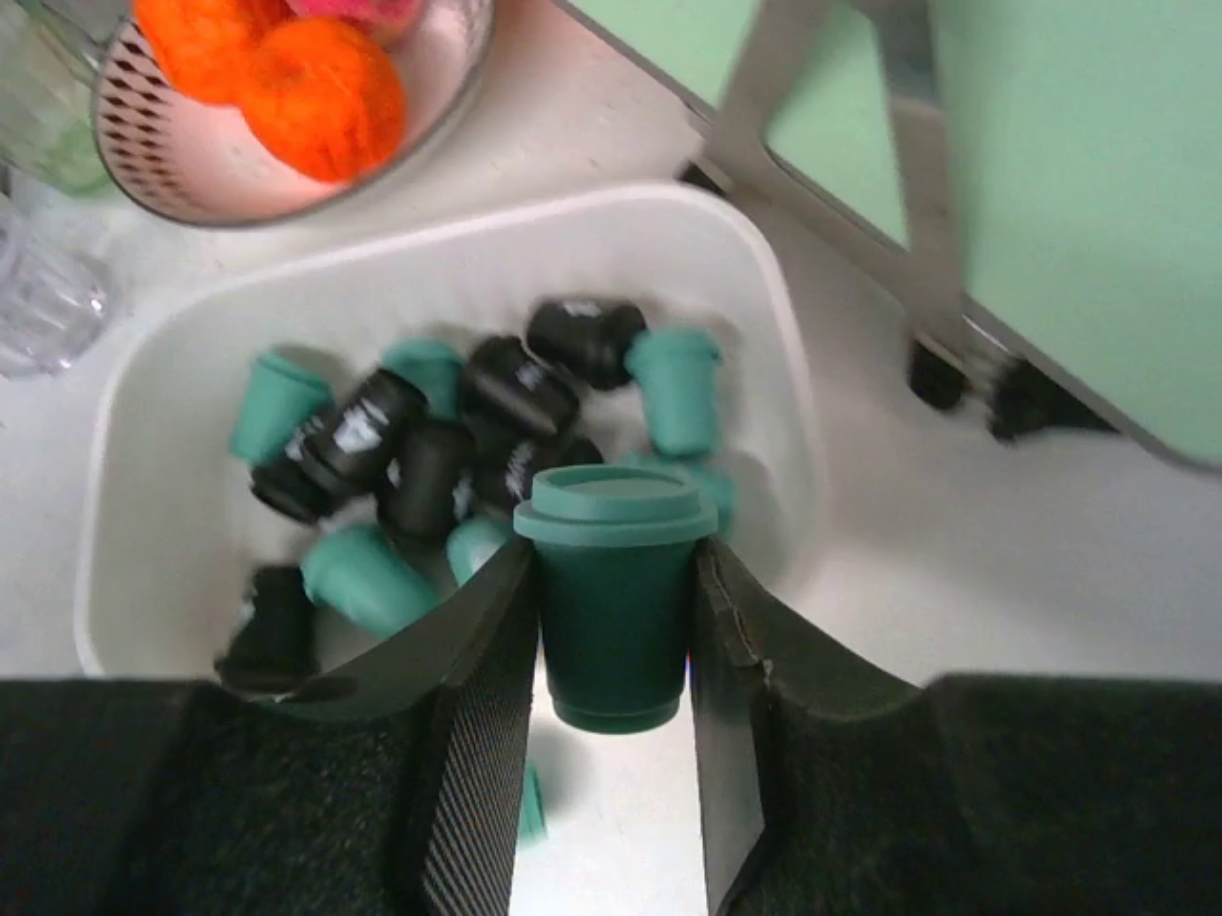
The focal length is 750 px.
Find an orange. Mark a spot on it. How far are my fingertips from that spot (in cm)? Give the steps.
Where the fingertips would meet: pixel (588, 553), depth ≈ 14.9 cm
Orange: pixel (319, 94), depth ≈ 31.4 cm
Forward = object depth - fingertip depth = 31.4 - 14.9 = 16.5 cm
Right of the fingertips ≈ -12.0 cm
Down from the fingertips ≈ -17.3 cm
Total distance = √(forward² + right² + down²) = √(16.5² + (-12.0)² + (-17.3)²) = 26.7 cm
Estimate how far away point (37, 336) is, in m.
0.340
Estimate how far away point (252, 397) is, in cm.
29.8
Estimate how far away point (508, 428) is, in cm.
28.4
